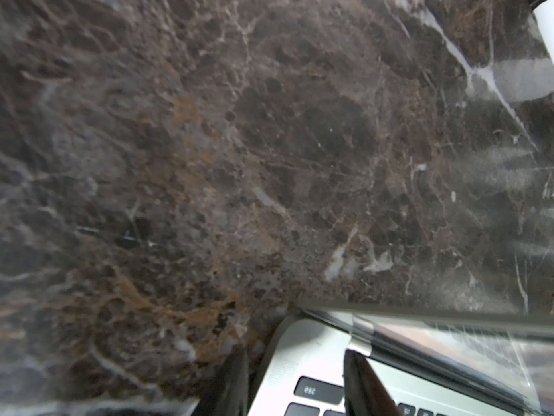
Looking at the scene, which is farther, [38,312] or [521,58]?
[521,58]

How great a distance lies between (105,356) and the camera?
8.0 cm

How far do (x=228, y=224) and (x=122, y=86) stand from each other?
0.160 feet

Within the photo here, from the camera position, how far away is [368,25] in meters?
0.124

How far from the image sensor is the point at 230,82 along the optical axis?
0.309ft

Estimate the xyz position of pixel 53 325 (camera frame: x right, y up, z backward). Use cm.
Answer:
(-5.8, -2.9, -7.4)

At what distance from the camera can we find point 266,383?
96mm

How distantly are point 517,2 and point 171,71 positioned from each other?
10.86 inches

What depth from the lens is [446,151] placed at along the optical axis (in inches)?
6.24

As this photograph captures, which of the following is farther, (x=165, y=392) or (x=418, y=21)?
(x=418, y=21)

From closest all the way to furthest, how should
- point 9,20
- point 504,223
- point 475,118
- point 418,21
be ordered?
point 9,20
point 418,21
point 475,118
point 504,223

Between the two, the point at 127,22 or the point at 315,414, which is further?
the point at 315,414

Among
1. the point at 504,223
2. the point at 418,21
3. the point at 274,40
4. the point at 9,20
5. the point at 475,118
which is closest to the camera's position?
the point at 9,20

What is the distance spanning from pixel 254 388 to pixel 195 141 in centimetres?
8.3

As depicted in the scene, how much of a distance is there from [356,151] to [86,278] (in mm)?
108

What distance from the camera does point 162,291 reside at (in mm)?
86

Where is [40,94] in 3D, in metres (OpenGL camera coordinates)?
(-0.059, 0.027, -0.072)

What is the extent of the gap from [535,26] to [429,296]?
9.71 inches

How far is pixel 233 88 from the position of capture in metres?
0.095

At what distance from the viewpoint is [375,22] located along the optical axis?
12.7cm

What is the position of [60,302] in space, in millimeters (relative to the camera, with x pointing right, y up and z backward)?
(-57, -24, -75)

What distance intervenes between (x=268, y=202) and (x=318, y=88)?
1.98 inches

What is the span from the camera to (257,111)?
0.325ft
